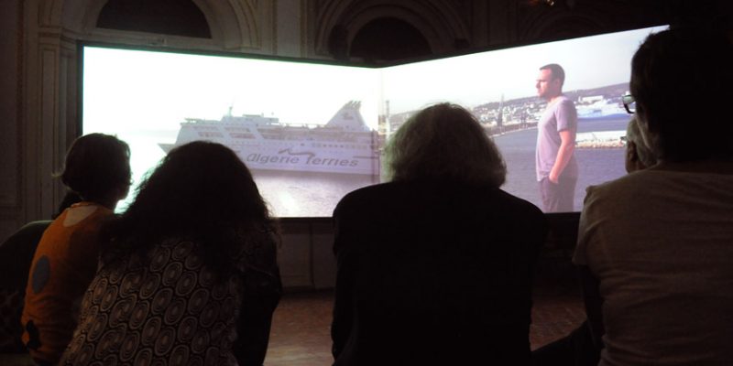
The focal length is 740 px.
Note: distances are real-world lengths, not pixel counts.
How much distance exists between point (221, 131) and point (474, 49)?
7.22 ft

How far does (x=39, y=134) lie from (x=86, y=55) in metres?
0.71

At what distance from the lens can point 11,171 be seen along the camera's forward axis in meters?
5.54

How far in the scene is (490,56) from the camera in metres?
6.19

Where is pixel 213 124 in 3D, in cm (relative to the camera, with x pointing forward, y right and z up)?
(591, -123, 46)

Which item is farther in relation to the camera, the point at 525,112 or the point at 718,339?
the point at 525,112

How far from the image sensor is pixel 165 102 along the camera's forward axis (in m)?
5.72

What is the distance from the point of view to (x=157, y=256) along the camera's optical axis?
1.70 metres

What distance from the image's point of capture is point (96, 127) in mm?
5508

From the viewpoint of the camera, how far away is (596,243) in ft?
4.48

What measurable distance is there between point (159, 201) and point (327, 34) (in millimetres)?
5369

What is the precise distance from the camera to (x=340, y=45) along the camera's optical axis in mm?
6914

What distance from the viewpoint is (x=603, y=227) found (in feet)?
4.43

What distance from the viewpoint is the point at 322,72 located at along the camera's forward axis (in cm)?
640

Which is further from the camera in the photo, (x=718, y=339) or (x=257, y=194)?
(x=257, y=194)

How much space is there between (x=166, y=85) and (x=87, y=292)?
4.17 m

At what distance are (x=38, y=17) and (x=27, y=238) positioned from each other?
3.60 meters

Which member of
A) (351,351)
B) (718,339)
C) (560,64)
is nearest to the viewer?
(718,339)

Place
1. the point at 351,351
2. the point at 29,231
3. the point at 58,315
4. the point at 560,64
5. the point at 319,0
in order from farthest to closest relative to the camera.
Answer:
the point at 319,0 > the point at 560,64 > the point at 29,231 > the point at 58,315 > the point at 351,351

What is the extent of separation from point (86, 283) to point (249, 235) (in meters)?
0.55

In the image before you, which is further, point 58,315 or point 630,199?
point 58,315

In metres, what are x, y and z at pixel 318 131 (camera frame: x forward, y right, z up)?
(6.36, -0.41, 0.45)

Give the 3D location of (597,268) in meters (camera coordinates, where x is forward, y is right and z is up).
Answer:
(1.37, 0.43, -0.16)
